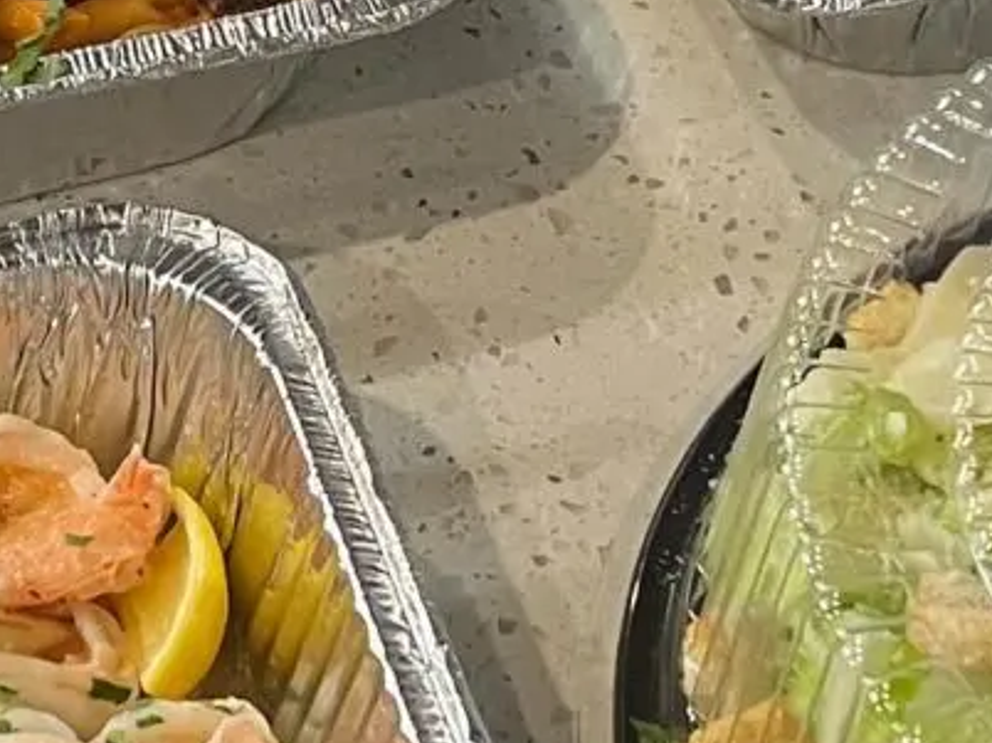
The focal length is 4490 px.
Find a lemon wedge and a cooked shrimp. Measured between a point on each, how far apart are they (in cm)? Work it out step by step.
Lemon wedge: at (178, 606), depth: about 94.2 cm
Cooked shrimp: at (20, 517), depth: about 95.1 cm
Offset in the image plane: about 3.8 cm
Depth offset = 95.1 - 94.2 = 0.9 cm
Straight-line distance = sqrt(offset in the image plane^2 + depth offset^2) = sqrt(3.8^2 + 0.9^2) = 3.9 cm
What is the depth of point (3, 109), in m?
1.007
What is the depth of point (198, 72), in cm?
101.7
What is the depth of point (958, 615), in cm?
86.3
